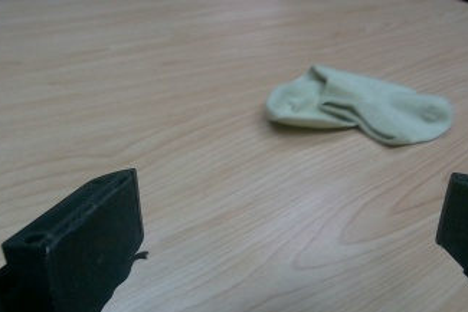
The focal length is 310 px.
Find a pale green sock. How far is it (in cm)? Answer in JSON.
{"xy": [333, 98], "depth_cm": 23.6}
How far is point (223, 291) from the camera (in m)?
0.134
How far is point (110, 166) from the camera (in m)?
0.186
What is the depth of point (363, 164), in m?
0.200
